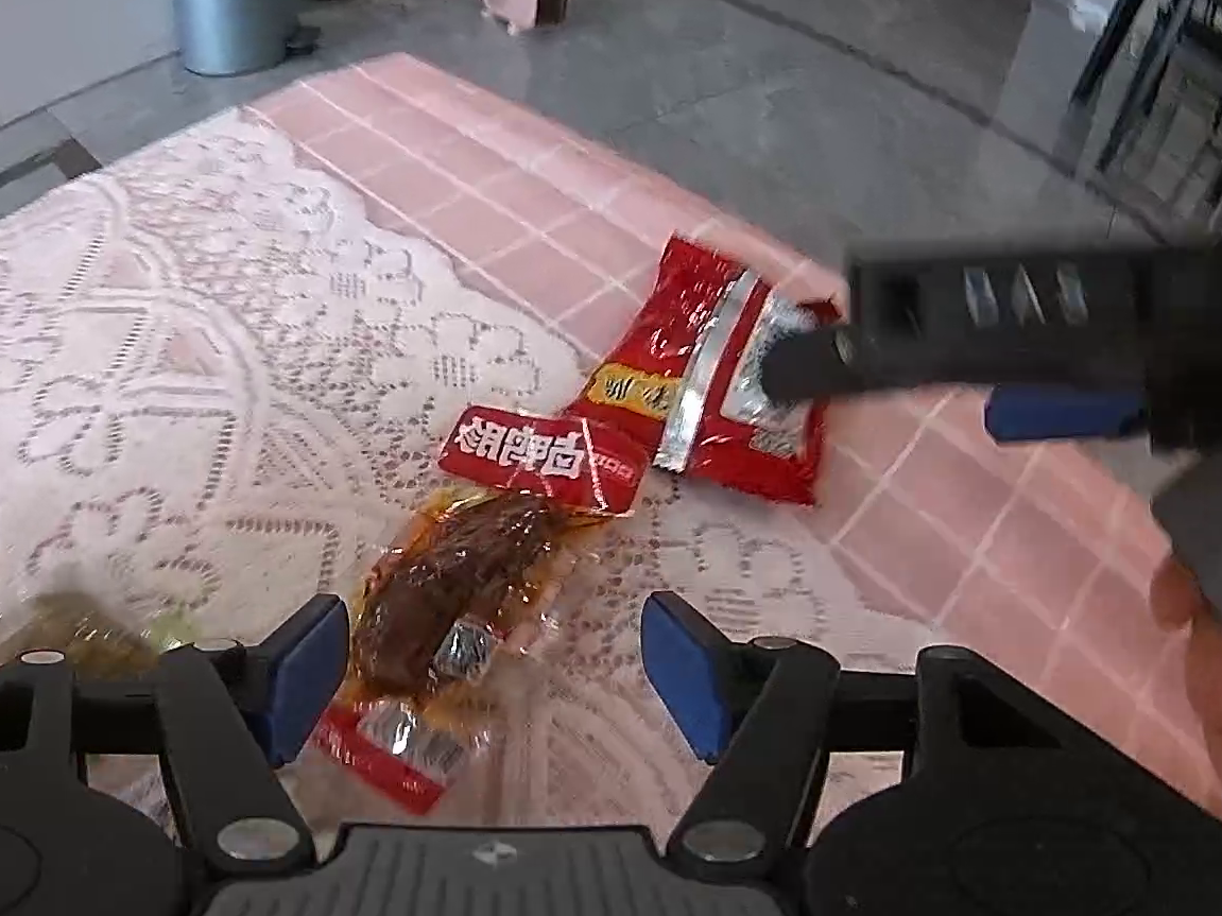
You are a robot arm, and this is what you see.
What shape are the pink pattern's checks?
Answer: Roughly square
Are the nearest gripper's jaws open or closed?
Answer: The nearest gripper's jaws are open.
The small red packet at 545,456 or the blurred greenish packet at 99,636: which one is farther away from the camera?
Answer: small red packet
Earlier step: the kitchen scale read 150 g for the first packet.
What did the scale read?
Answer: 150 g
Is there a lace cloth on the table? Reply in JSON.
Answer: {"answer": "yes"}
